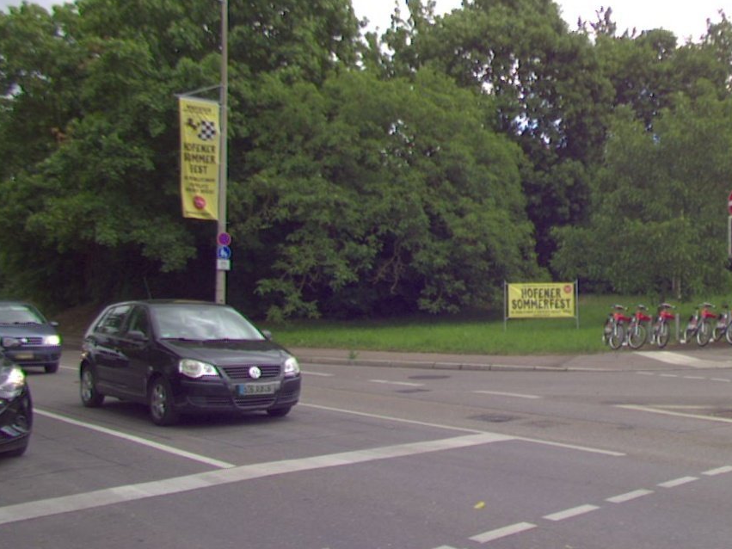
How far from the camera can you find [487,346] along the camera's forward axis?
2166cm

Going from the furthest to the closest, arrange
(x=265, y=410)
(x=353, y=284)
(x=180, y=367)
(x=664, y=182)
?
1. (x=353, y=284)
2. (x=664, y=182)
3. (x=265, y=410)
4. (x=180, y=367)

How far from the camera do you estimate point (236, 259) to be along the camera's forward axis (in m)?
32.0

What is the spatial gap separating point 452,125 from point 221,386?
21.4 m

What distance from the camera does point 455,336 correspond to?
76.0ft

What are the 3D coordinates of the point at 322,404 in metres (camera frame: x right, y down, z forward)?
(-0.57, 1.78, 12.46)

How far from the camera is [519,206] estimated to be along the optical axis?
34105 mm

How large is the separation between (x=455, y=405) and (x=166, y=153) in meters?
21.2

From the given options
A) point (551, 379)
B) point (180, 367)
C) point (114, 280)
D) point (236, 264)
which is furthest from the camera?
point (114, 280)

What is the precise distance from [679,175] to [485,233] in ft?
21.6

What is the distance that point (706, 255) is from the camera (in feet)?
81.3

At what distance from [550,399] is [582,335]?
1047 cm

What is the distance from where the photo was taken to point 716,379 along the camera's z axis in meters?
14.6

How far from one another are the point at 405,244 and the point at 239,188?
7428 mm

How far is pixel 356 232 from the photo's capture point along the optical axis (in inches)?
1124

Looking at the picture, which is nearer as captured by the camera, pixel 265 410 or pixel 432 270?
pixel 265 410

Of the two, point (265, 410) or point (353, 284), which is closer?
point (265, 410)

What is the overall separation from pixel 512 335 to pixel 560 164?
1683cm

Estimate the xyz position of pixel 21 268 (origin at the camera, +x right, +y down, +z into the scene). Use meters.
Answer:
(-17.07, -0.33, 47.91)

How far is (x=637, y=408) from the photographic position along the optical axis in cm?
1134

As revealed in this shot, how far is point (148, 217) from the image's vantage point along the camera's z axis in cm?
3146

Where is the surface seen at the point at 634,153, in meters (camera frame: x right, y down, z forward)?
(8.49, -3.75, 26.32)

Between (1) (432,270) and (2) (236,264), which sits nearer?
(1) (432,270)
